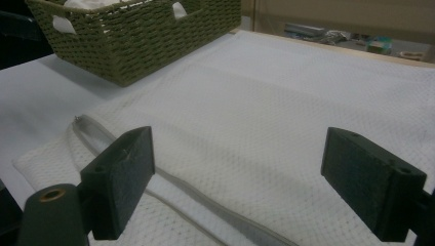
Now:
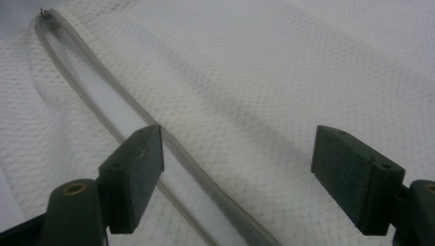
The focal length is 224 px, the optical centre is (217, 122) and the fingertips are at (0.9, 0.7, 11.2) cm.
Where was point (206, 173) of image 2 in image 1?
[214, 201]
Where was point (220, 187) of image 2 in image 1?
[226, 208]
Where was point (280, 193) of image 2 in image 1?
[284, 208]
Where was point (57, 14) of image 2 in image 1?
[88, 117]
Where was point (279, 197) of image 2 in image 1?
[283, 210]
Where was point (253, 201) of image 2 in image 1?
[258, 214]
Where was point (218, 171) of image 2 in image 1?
[221, 197]
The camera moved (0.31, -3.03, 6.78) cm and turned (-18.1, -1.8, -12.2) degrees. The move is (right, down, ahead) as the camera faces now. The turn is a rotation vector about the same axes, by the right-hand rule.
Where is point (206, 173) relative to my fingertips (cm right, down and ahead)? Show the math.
Same point in image 1: (214, 201)
Lens distortion: small
With the camera's turn undone = (214, 201) rotated by (18.1, 1.8, 12.2) degrees = (213, 126)
Disparity in y = 126 - 173 = -47 px
Pixels from centre = 126 - 122 = 4 px
Depth = (focal length · move down - pixels from centre · move ahead) / disparity = (224 · (-3.03) - 4 · 6.78) / (-47) = (-678.72 - 27.12) / (-47) = -705.84 / (-47) = 15.0 cm
Right of the camera = (x - centre x) · depth / focal length = (206 - 217) · 15.0 / 224 = -0.7 cm
Down from the camera = (y - centre y) · depth / focal length = (173 - 122) · 15.0 / 224 = 3.4 cm
From the fingertips = (right, down, depth) - fingertips = (-0.7, 3.4, 15.0) - (0.9, 0.7, 11.2) = (-1.6, 2.7, 3.8) cm
Would closing now pinch that exact spot? no
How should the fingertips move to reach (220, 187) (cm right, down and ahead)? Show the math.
Same point in image 1: (226, 208)
Lens distortion: small
With the camera's turn undone = (226, 208) rotated by (18.1, 1.8, 12.2) degrees = (222, 135)
Disparity in y = 135 - 187 = -52 px
Pixels from centre = 135 - 122 = 13 px
Depth = (focal length · move down - pixels from centre · move ahead) / disparity = (224 · (-3.03) - 13 · 6.78) / (-52) = (-678.72 - 88.14) / (-52) = -766.86 / (-52) = 14.7 cm
Right of the camera = (x - centre x) · depth / focal length = (220 - 217) · 14.7 / 224 = 0.2 cm
Down from the camera = (y - centre y) · depth / focal length = (187 - 122) · 14.7 / 224 = 4.3 cm
From the fingertips = (right, down, depth) - fingertips = (0.2, 4.3, 14.7) - (0.9, 0.7, 11.2) = (-0.7, 3.6, 3.5) cm
Would closing now pinch that exact spot? no
